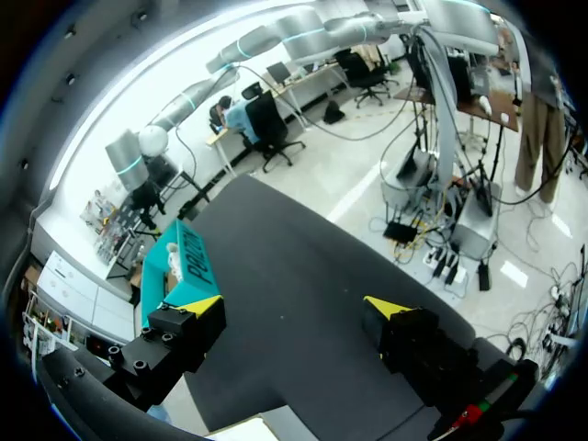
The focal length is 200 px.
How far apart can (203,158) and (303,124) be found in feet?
5.890

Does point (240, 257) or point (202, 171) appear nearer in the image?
point (240, 257)

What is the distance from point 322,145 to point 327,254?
7.126ft

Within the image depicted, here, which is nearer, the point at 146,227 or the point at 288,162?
the point at 288,162

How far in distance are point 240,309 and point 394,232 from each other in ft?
3.218

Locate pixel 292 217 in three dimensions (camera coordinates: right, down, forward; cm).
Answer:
(-0.6, -2.6, 63.1)

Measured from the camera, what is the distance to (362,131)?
2.138 metres

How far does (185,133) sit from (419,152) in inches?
121.19

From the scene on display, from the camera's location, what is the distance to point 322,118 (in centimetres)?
291.5

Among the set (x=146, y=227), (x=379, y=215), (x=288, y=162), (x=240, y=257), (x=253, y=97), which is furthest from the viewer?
(x=146, y=227)

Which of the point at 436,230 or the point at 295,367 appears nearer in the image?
the point at 295,367

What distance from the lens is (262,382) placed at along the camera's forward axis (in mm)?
344

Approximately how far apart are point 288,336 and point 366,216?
3.888 feet

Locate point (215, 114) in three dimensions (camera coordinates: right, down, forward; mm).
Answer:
(-1235, -1733, 2491)

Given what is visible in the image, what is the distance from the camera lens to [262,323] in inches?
17.66

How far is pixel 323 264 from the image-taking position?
1.565ft

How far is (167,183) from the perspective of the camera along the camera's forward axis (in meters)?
2.323

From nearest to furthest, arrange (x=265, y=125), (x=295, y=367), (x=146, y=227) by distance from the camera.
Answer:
(x=295, y=367) < (x=265, y=125) < (x=146, y=227)

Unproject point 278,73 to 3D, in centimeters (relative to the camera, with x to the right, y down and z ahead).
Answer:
(-25.9, -250.4, 246.1)

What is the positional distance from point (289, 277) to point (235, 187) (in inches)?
25.63

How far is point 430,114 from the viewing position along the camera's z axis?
173.5 cm

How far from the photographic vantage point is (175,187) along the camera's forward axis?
9.062 feet

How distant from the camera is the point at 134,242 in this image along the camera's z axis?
2616 mm
